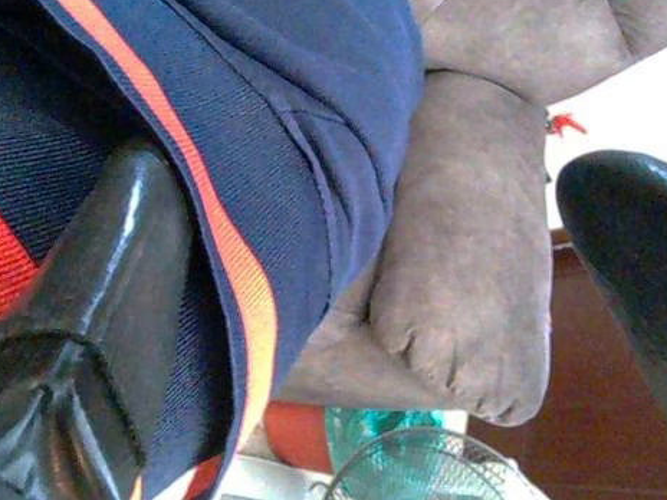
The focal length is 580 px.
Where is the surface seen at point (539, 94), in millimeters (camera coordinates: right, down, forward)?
(349, -266, 996)

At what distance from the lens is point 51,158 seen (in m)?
0.091

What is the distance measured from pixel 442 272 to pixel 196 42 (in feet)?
2.089

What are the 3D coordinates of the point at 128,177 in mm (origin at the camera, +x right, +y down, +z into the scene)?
(-27, -10, 76)

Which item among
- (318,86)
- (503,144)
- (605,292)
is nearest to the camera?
(605,292)

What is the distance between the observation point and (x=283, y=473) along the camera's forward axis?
3.623 feet

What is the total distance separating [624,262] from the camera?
0.289 feet

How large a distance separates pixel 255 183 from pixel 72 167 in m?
0.033

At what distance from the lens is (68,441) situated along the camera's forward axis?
5.8cm

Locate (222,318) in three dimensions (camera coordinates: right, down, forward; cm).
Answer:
(-1.8, 1.1, 9.5)

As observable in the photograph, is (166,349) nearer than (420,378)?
Yes

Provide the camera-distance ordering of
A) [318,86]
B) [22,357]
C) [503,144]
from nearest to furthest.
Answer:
[22,357] < [318,86] < [503,144]

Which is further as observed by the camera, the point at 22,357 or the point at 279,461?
the point at 279,461

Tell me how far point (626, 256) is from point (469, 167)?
2.512ft

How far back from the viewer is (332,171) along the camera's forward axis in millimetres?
134

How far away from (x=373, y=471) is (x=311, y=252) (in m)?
0.805

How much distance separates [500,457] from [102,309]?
84.5cm

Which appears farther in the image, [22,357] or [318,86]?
[318,86]

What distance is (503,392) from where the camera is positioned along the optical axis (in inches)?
28.91

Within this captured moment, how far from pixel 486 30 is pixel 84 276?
3.113ft

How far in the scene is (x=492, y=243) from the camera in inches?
30.45

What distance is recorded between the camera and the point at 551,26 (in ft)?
2.969

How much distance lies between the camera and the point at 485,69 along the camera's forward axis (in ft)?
3.125
